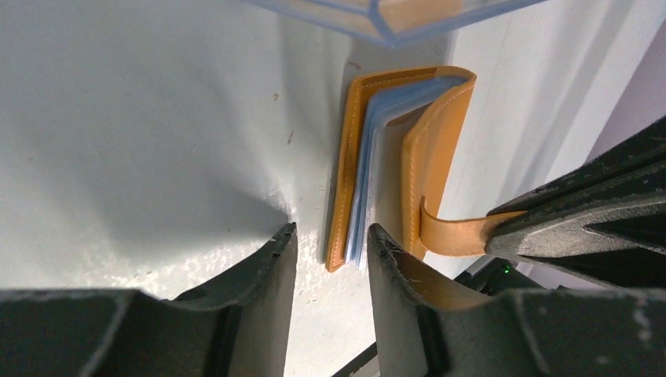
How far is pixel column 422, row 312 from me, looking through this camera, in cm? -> 5.7 centimeters
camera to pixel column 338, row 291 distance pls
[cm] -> 20.9 centimeters
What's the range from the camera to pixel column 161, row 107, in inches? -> 3.6 inches
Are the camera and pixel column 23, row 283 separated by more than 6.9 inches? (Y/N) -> N
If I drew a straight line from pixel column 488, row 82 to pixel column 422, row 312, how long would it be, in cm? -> 19.1 centimeters
